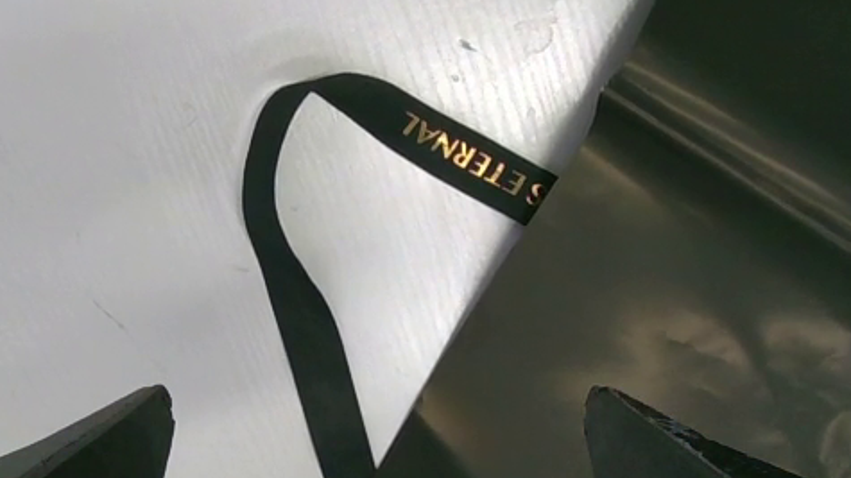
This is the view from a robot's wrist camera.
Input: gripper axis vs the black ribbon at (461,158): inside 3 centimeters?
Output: No.
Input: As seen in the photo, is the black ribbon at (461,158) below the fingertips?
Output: No.
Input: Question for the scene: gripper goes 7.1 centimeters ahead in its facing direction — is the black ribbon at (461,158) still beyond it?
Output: Yes.
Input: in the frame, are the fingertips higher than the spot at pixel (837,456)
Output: Yes.
